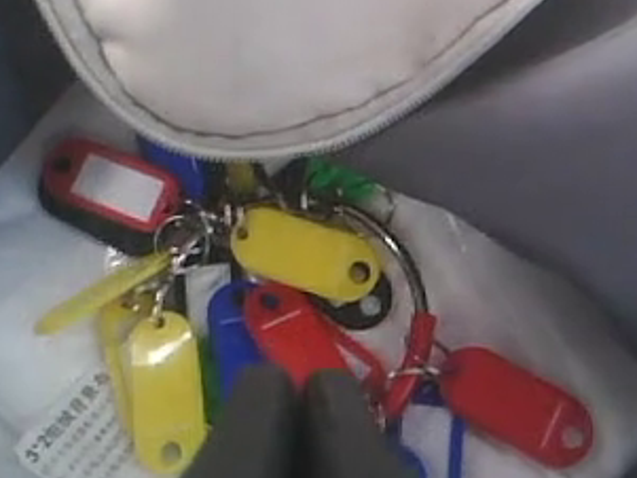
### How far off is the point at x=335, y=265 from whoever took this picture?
31.5 centimeters

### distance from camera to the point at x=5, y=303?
32.7 centimeters

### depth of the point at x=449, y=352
31.8 centimeters

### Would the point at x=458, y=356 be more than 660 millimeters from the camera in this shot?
No

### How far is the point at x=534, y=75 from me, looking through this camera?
27.8 centimeters

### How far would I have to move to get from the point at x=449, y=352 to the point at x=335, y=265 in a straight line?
4.3 centimeters

